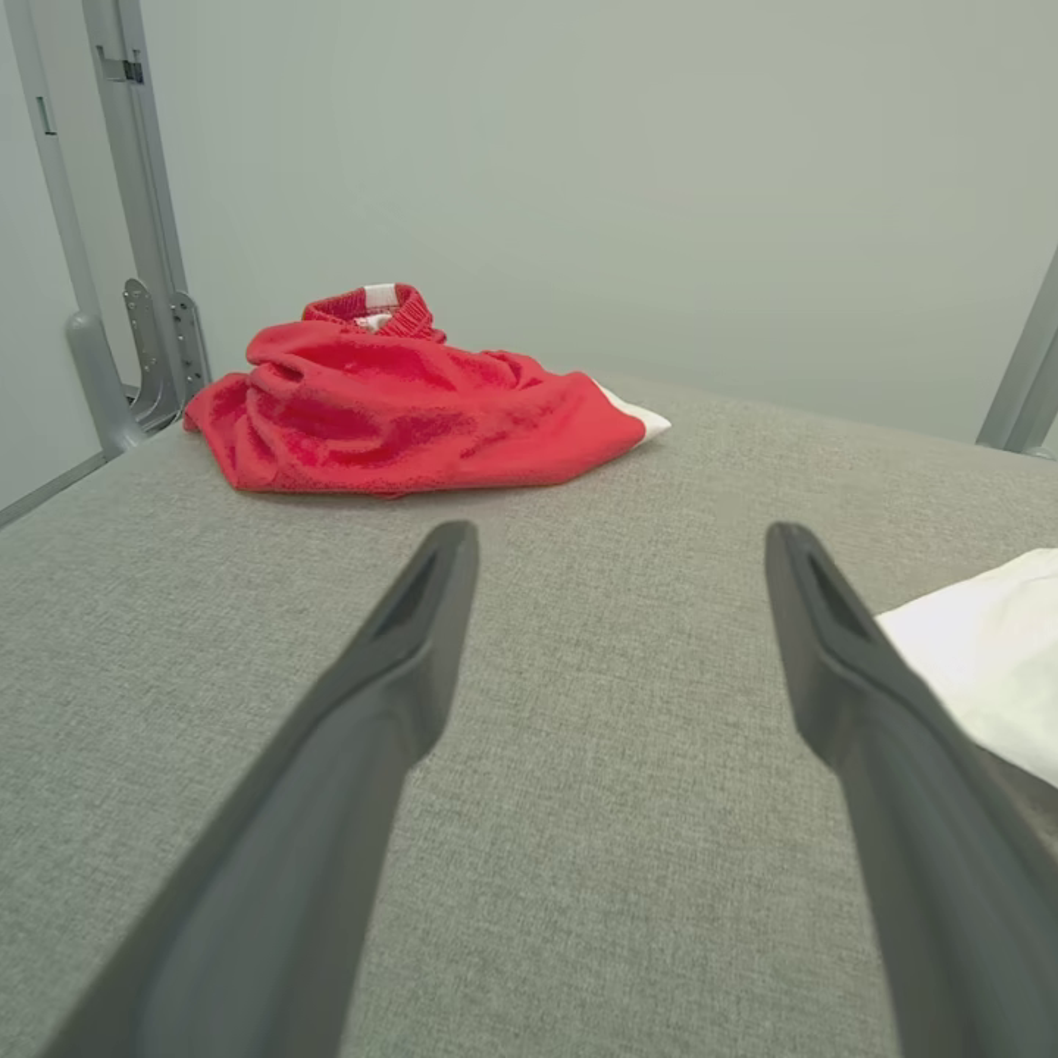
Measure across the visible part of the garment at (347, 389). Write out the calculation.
Actual size: about 20.5 cm
Edges: (204, 389), (603, 389)
Apparent size = 603 - 204 = 399 px
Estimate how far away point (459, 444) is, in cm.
32.0
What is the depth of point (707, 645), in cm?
26.8
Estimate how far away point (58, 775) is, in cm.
20.5
